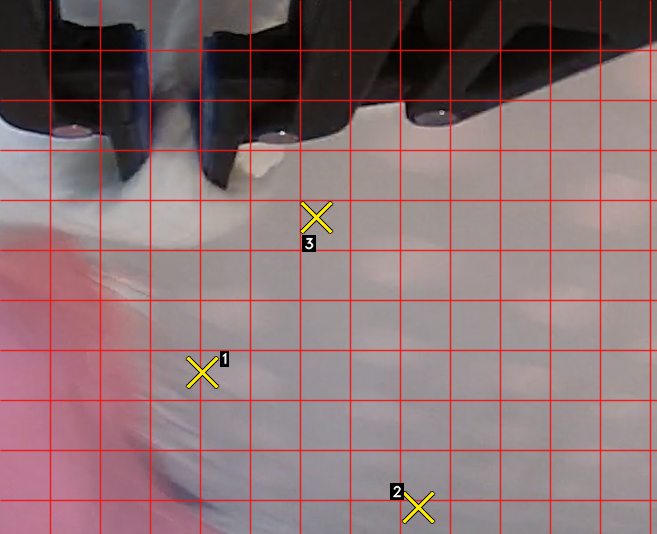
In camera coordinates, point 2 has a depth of 118 cm.
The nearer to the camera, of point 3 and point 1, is point 3.
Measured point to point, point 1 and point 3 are 30 cm apart.
